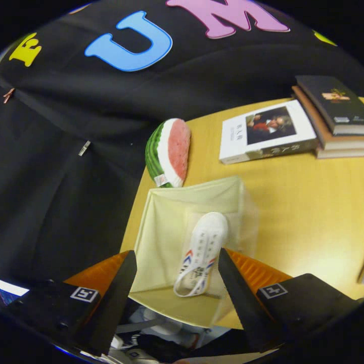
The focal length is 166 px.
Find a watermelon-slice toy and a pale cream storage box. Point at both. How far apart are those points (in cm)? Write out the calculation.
Watermelon-slice toy: pixel (169, 151), depth ≈ 48.8 cm
Pale cream storage box: pixel (166, 222), depth ≈ 39.5 cm
Gap across the image ≈ 22.2 cm
Depth gap = 48.8 - 39.5 = 9.3 cm
Total distance = √(gap across the image² + depth gap²) = √(22.2² + 9.3²) = 24.1 cm
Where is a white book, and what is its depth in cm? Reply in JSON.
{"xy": [267, 131], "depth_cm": 36.0}
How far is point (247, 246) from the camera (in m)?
0.263
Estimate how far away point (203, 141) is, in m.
0.591
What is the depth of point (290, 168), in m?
0.344
